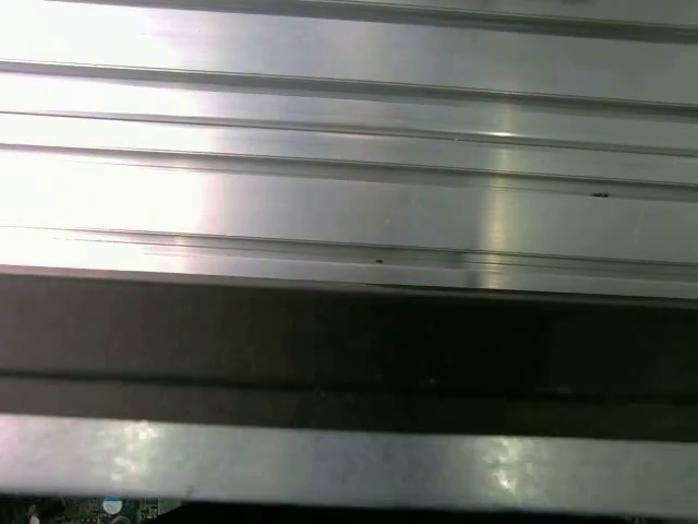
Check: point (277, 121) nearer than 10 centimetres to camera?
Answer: No.
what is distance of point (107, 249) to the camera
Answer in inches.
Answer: 8.6 inches.
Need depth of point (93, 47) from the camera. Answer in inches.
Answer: 8.2 inches.
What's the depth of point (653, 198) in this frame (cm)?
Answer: 21.8 centimetres.
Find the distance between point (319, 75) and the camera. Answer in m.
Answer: 0.212 metres.
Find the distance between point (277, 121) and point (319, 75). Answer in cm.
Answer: 3.0 centimetres.
